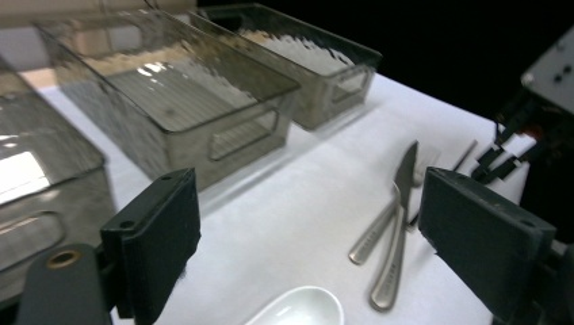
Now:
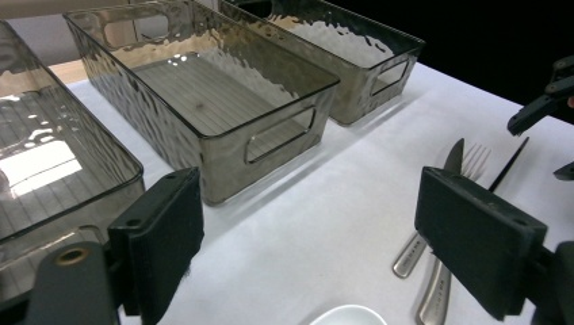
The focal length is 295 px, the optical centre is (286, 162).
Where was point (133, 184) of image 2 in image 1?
[95, 174]
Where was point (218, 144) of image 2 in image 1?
[182, 140]
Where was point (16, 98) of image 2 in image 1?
out of view
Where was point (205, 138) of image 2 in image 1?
[169, 134]
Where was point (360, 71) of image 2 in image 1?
[321, 78]
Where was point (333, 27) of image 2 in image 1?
[300, 41]
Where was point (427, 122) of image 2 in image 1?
[386, 127]
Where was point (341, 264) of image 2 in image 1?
[301, 253]
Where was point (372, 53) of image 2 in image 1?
[336, 65]
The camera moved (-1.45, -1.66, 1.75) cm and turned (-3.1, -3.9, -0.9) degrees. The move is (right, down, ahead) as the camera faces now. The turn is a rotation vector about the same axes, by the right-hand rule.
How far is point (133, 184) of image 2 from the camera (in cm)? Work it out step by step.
Same point in image 1: (95, 174)
Lens distortion: small
With the camera's turn undone = (95, 174) rotated by (3.1, 3.9, 0.9) degrees = (122, 155)
Disparity in y = 155 - 184 = -29 px
Pixels from centre = 155 - 162 = -7 px
Depth = (focal length * move down - pixels from centre * move ahead) / disparity = (295 * (-1.66) - (-7) * 1.75) / (-29) = (-489.7 - (-12.25)) / (-29) = -477.45 / (-29) = 16.5 cm
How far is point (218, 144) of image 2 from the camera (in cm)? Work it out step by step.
Same point in image 1: (182, 140)
Lens distortion: small
With the camera's turn undone = (182, 140) rotated by (3.1, 3.9, 0.9) degrees = (204, 123)
Disparity in y = 123 - 144 = -21 px
Pixels from centre = 123 - 162 = -39 px
Depth = (focal length * move down - pixels from centre * move ahead) / disparity = (295 * (-1.66) - (-39) * 1.75) / (-21) = (-489.7 - (-68.25)) / (-21) = -421.45 / (-21) = 20.1 cm
